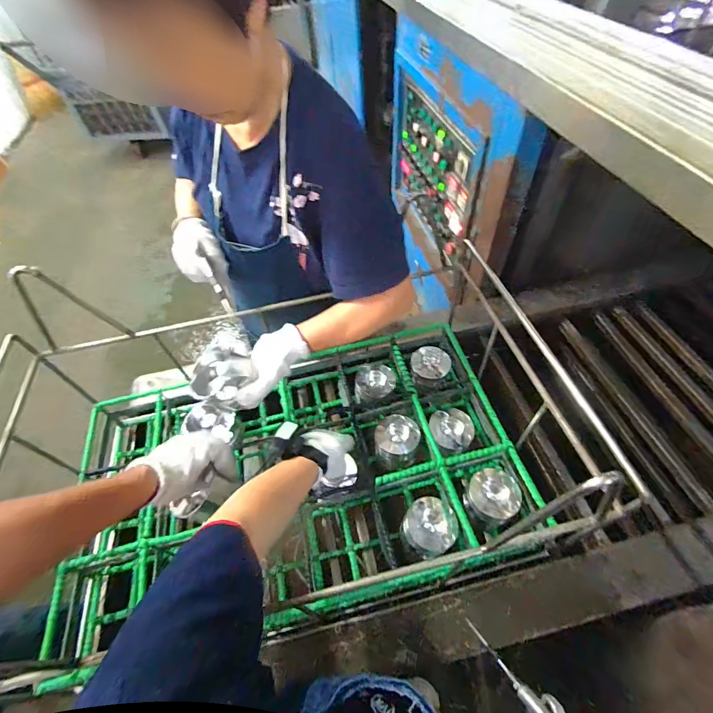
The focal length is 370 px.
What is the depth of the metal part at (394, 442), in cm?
75.3
